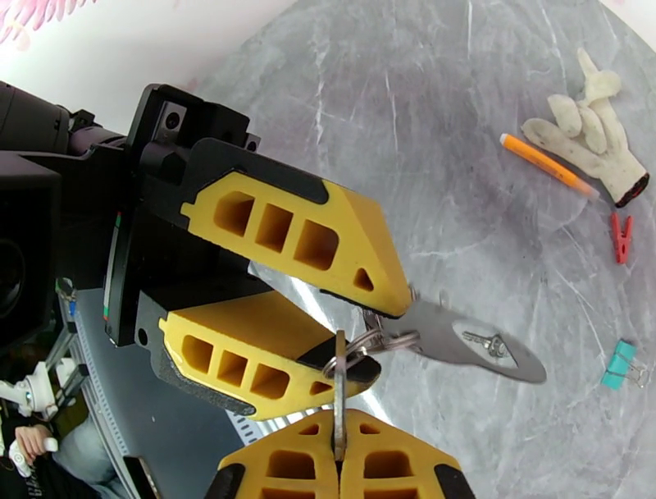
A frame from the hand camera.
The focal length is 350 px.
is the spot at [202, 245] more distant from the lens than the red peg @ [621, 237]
nope
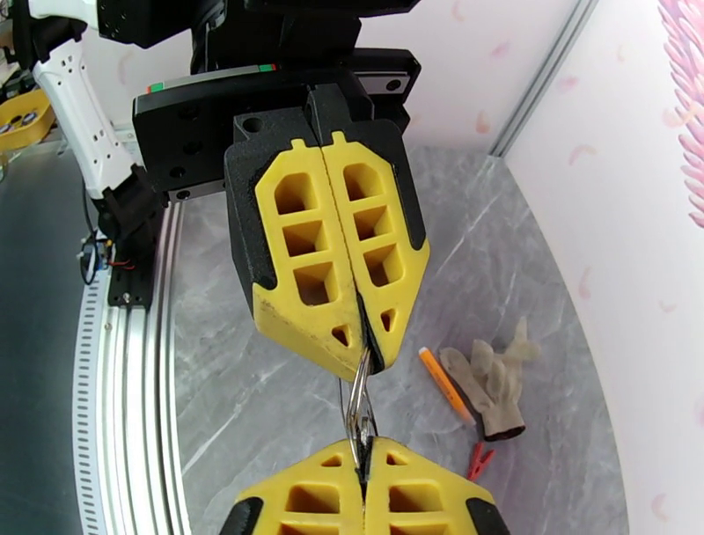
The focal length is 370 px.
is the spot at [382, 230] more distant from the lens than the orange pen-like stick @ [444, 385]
nope
